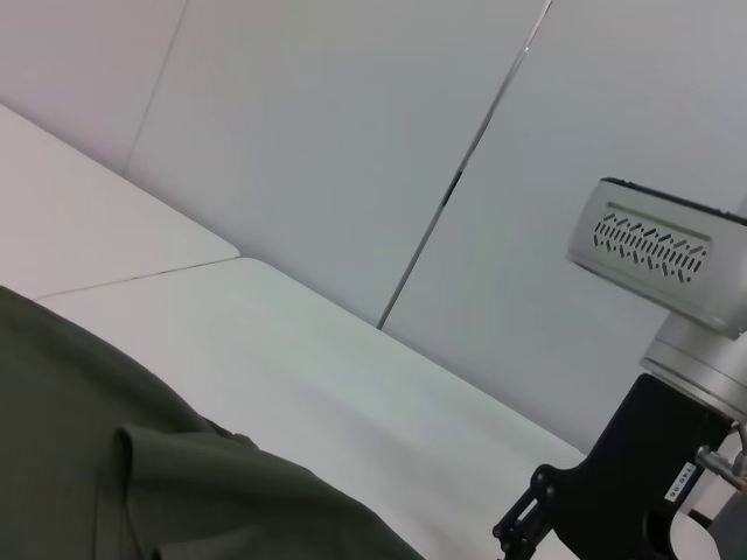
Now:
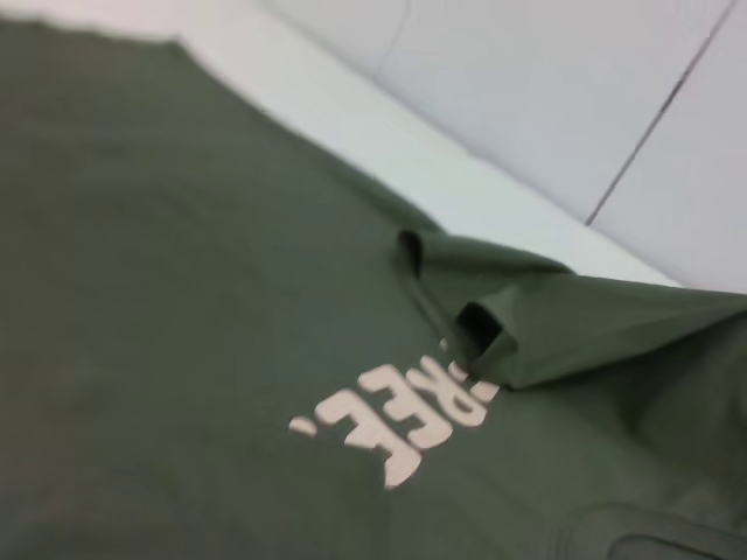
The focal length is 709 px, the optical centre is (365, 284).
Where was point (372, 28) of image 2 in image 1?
[115, 103]
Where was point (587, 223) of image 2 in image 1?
[378, 326]
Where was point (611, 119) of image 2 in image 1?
[392, 213]
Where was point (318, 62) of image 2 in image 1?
[46, 145]
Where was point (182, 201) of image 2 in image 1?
out of view
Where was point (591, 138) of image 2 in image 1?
[374, 232]
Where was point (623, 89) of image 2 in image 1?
[402, 181]
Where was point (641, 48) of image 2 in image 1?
[416, 138]
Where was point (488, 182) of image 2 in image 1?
[266, 291]
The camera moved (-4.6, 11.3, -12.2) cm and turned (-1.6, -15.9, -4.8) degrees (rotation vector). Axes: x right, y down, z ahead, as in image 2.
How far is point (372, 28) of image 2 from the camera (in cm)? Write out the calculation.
Same point in image 1: (115, 103)
Lens distortion: small
Corrected for the turn = (115, 103) rotated by (1.6, 15.9, 4.8) degrees = (336, 80)
Parallax in y = 80 - 28 = 52 px
Pixels from centre = 80 - 284 = -204 px
Depth = (focal length * move down - pixels from centre * move ahead) / parallax = (709 * 11.3 - (-204) * (-12.2)) / 52 = (8011.7 - 2488.8) / 52 = 5522.9 / 52 = 106.2 cm
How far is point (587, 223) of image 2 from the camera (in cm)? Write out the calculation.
Same point in image 1: (378, 326)
Lens distortion: small
Corrected for the turn = (378, 326) rotated by (1.6, 15.9, 4.8) degrees = (578, 317)
Parallax in y = 317 - 223 = 94 px
Pixels from centre = 317 - 284 = 33 px
Depth = (focal length * move down - pixels from centre * move ahead) / parallax = (709 * 11.3 - 33 * (-12.2)) / 94 = (8011.7 - (-402.6)) / 94 = 8414.3 / 94 = 89.5 cm
